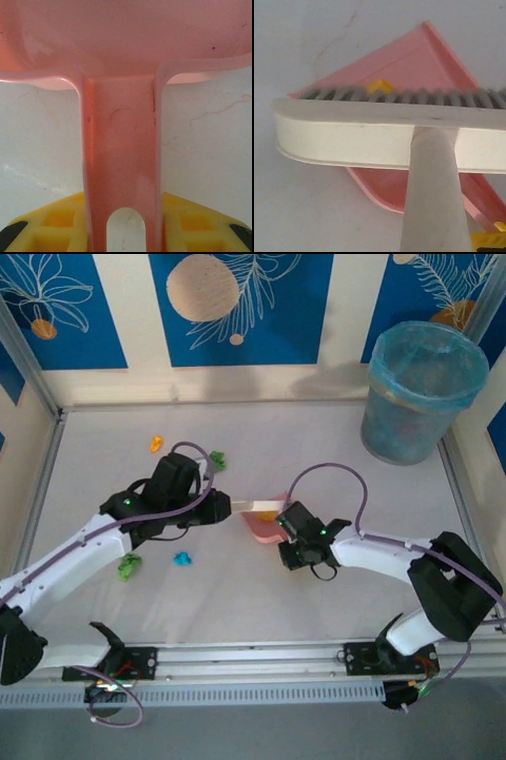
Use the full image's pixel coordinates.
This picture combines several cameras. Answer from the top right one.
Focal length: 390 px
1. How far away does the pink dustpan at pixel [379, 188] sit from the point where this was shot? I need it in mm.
296 millimeters.
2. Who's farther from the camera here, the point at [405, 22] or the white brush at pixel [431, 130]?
The point at [405, 22].
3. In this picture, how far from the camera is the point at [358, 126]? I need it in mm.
181 millimeters.
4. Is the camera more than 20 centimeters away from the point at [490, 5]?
Yes.
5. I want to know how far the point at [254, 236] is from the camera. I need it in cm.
26.0 centimeters.
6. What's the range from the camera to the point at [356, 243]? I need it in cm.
28.4 centimeters.
